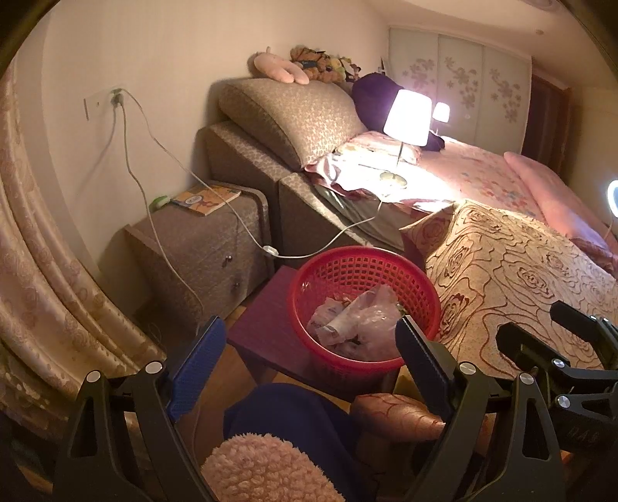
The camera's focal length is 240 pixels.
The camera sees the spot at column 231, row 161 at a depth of 88.2 centimetres.
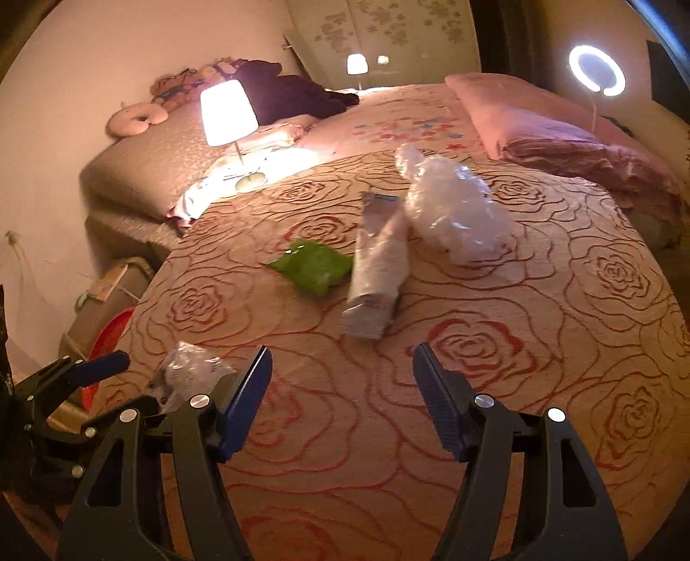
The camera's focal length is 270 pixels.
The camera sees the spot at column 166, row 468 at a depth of 12.3 centimetres.
